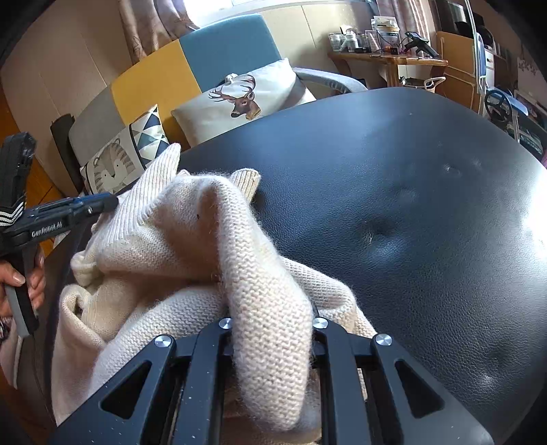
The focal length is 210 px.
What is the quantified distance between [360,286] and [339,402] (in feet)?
0.34

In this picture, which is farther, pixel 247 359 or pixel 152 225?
pixel 152 225

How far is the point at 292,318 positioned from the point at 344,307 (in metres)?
0.04

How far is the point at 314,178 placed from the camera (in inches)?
8.88

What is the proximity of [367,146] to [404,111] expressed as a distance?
157mm

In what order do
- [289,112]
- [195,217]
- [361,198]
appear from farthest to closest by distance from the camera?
[289,112], [361,198], [195,217]

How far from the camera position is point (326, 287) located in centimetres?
12.0

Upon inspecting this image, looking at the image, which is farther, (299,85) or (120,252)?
(299,85)

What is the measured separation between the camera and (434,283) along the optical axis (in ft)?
0.38

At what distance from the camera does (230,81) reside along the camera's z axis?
66.5 centimetres

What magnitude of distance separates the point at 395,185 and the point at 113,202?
29.5 centimetres

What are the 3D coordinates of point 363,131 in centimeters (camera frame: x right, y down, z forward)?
(13.2, -14.0, 25.6)

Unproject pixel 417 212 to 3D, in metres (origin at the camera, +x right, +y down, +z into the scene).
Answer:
(0.130, -0.016, 0.155)

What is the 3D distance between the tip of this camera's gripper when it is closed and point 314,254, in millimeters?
55

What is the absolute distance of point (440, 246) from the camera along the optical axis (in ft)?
0.42

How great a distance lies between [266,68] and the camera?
26.29 inches

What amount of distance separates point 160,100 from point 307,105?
0.69 m

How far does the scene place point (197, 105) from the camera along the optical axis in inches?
25.47

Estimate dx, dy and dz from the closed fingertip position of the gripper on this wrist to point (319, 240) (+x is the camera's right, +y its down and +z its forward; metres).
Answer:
(0.040, -0.028, 0.046)

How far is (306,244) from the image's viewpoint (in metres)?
0.18

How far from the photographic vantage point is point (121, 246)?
5.58 inches

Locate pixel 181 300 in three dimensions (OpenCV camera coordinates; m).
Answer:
(-0.056, 0.044, 0.120)

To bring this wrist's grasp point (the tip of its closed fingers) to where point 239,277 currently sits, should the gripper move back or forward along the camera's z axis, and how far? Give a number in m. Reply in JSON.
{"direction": "back", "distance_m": 0.033}

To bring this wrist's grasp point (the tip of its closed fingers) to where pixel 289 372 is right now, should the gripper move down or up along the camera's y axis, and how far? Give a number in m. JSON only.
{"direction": "down", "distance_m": 0.019}

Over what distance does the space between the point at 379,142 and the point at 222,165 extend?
0.23 m

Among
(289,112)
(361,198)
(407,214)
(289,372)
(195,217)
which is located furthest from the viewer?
(289,112)
